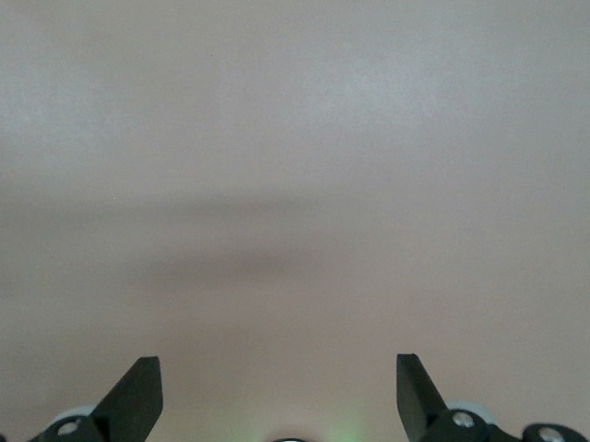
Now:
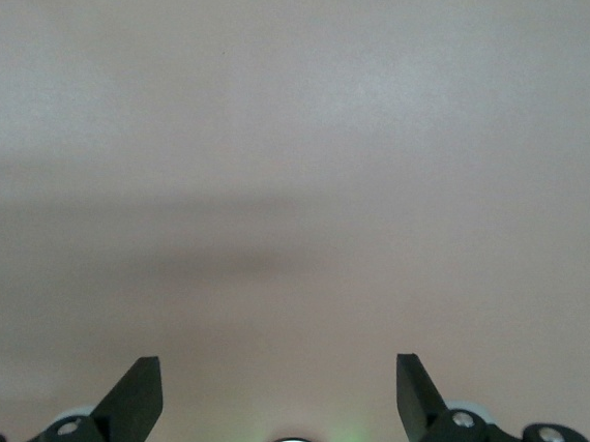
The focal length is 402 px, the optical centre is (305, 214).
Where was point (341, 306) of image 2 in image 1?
[335, 306]
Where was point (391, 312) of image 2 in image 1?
[386, 311]
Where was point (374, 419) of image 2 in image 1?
[371, 419]
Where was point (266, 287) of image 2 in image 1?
[260, 288]
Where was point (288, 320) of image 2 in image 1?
[282, 321]
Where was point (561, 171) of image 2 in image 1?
[552, 167]
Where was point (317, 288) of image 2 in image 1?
[310, 288]
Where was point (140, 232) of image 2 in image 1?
[133, 236]
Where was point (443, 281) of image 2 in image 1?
[437, 279]
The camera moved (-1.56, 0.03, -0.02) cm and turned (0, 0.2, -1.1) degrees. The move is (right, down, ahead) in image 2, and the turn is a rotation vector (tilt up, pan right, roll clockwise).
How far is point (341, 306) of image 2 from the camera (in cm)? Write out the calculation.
Same point in image 1: (335, 306)
Lens distortion: small
Without the rotation = (335, 306) rotated by (0, -0.2, 1.1) degrees = (332, 307)
Parallax in x = 332 − 341 = -9 px, too small to triangulate
Depth ≈ 68.5 cm
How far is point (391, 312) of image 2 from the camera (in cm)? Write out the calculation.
Same point in image 1: (386, 311)
Lens distortion: small
Without the rotation = (386, 311) rotated by (0, -0.2, 1.1) degrees = (383, 312)
Parallax in x = 383 − 391 = -8 px, too small to triangulate
Depth ≈ 68.4 cm
